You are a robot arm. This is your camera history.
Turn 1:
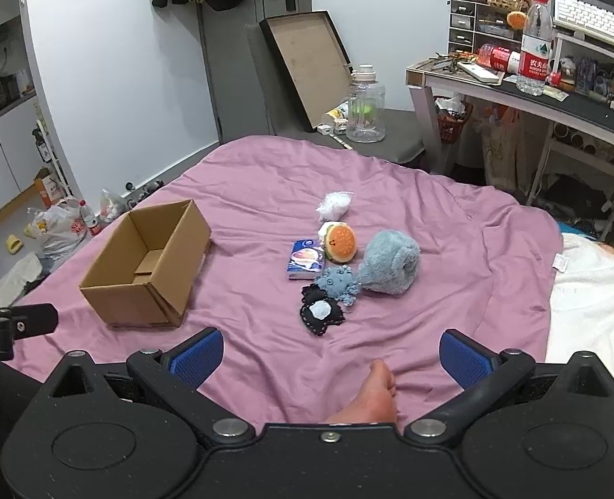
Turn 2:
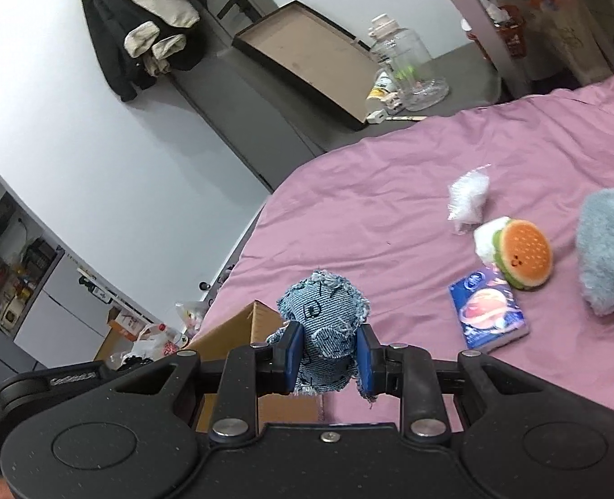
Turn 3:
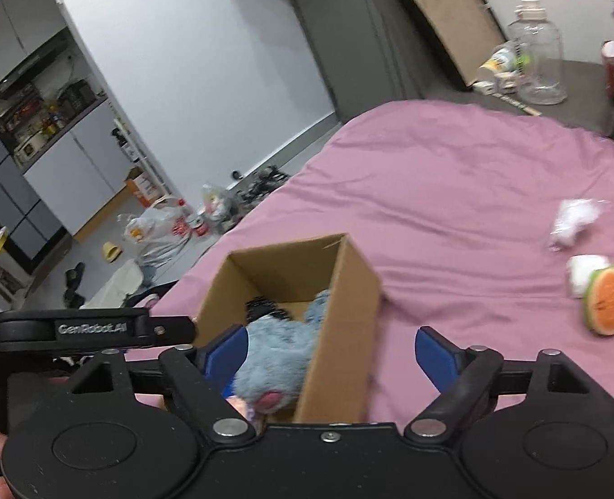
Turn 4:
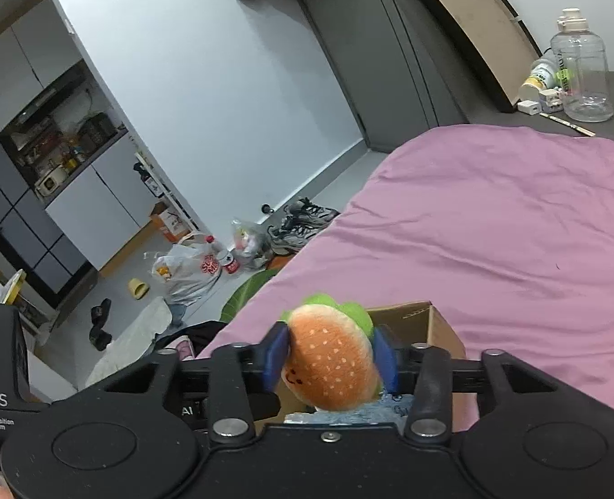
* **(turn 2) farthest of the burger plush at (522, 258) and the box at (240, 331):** box
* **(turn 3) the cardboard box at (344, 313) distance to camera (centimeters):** 27
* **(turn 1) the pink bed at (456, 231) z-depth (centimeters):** 56
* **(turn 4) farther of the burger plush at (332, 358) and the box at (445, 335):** box
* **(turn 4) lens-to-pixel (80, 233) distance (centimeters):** 208
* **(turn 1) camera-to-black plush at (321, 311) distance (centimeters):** 44
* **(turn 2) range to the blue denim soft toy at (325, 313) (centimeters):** 12
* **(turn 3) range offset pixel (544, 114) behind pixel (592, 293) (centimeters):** 29
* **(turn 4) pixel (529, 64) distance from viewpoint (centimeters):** 65
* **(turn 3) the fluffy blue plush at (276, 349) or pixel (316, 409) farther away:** fluffy blue plush at (276, 349)
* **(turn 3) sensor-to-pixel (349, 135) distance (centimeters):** 63
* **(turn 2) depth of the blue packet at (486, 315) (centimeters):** 24
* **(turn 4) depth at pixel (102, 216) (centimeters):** 215
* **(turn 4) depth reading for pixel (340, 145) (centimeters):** 164
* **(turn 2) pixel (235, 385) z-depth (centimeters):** 7
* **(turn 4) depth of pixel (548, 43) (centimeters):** 64
